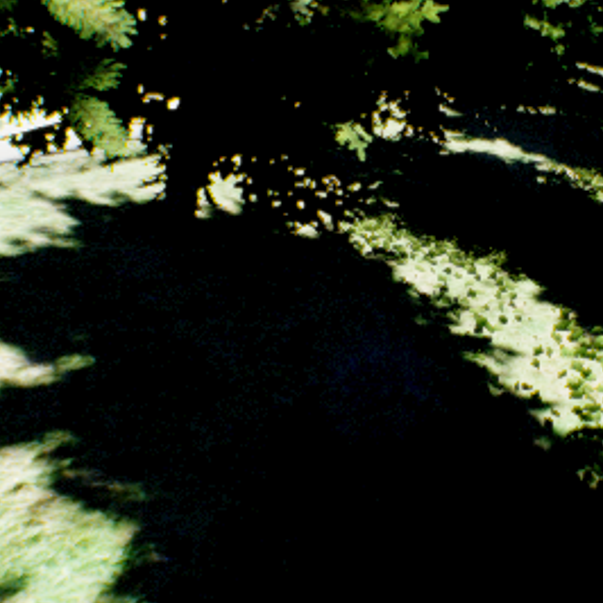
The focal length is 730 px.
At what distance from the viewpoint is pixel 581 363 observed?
5.29 meters

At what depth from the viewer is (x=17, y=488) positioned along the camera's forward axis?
13.1 ft

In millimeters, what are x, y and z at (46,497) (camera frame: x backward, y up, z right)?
(-3944, -921, -1160)

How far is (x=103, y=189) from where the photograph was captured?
7858mm

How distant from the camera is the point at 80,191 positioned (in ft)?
25.2

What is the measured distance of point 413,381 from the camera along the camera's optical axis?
5.26m

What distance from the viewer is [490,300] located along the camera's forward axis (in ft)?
21.9

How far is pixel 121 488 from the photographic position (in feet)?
13.2

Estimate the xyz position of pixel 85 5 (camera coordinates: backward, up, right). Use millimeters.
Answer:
(-2223, 863, -596)

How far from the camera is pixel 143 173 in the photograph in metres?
8.53

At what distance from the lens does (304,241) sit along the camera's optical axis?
7572 millimetres
